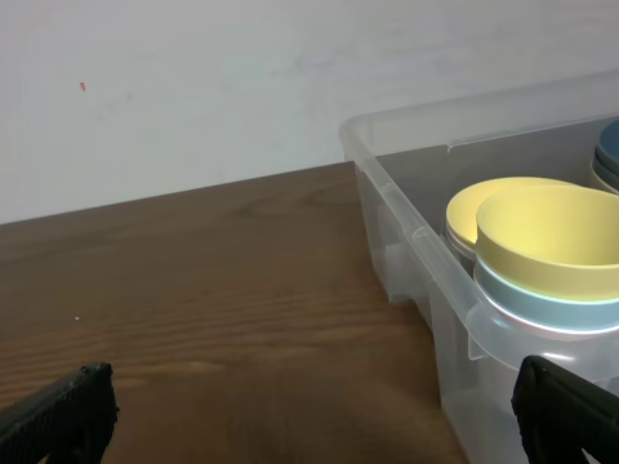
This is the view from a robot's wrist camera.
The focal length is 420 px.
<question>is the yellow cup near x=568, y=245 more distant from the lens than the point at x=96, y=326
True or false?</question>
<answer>False</answer>
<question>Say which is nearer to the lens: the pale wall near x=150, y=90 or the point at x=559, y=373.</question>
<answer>point at x=559, y=373</answer>
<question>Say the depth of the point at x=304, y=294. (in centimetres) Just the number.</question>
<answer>38.0</answer>
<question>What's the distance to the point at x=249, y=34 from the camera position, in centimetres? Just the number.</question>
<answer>51.7</answer>
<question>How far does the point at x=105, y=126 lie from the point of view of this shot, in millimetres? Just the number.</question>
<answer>555</answer>
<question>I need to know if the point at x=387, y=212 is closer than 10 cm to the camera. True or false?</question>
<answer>False</answer>
